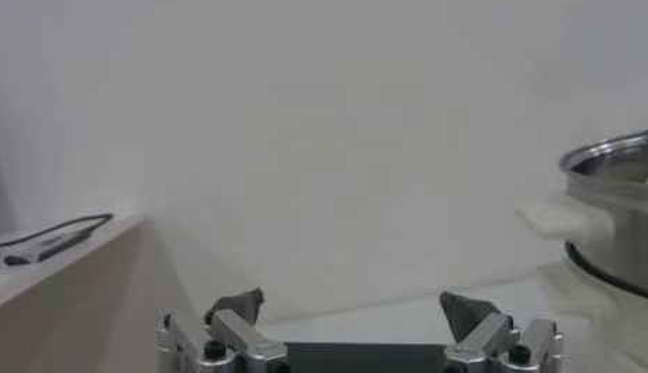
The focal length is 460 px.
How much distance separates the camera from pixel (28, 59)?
Approximately 66.4 centimeters.
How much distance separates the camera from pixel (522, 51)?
Approximately 61.5 centimeters.
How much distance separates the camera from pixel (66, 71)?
Approximately 66.3 centimeters.
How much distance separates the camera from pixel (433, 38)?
Approximately 62.0 centimeters.
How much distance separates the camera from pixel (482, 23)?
Approximately 61.2 centimeters.
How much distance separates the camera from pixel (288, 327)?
Approximately 67.9 centimeters.
